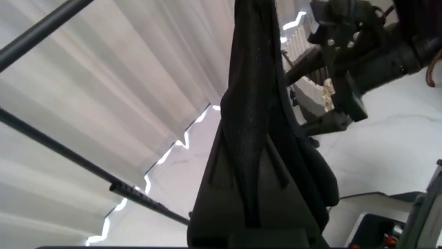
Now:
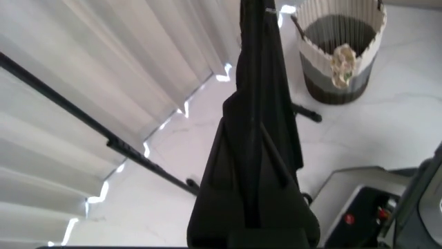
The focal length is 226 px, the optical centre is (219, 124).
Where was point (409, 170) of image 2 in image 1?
[409, 194]
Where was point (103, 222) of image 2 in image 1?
out of view
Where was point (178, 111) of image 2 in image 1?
[178, 142]
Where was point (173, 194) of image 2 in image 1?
[175, 228]
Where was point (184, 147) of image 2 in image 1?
[185, 179]
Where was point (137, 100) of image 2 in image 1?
[136, 135]
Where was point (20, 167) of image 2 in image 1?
[20, 211]
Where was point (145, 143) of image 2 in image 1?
[146, 176]
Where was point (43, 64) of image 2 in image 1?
[46, 108]
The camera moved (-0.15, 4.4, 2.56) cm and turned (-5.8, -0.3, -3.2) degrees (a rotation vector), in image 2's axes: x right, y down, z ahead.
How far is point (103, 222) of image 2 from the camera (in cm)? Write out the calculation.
Same point in image 1: out of view, so can't triangulate
Depth ≈ 135.9 cm
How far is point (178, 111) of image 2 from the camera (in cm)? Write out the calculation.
Same point in image 1: (178, 142)
Lens distortion: small
Corrected for the turn = (178, 142) rotated by (5.8, 0.3, 3.2) degrees = (179, 117)
Parallax in y = 117 − 111 = 6 px, too small to triangulate
Depth ≈ 161.4 cm
